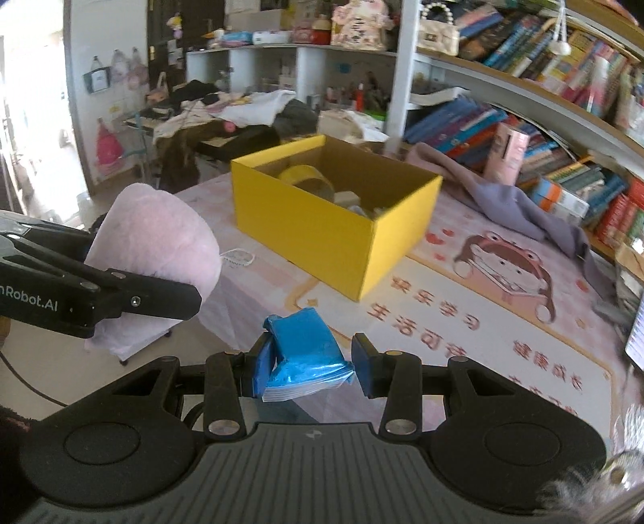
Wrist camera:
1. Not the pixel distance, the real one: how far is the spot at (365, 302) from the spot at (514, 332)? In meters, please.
0.22
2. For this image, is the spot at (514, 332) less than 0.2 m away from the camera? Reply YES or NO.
NO
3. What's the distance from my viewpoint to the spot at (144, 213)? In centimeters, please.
13
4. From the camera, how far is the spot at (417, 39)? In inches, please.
22
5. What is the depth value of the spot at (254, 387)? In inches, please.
4
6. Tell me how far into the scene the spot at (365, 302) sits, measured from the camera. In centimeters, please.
38
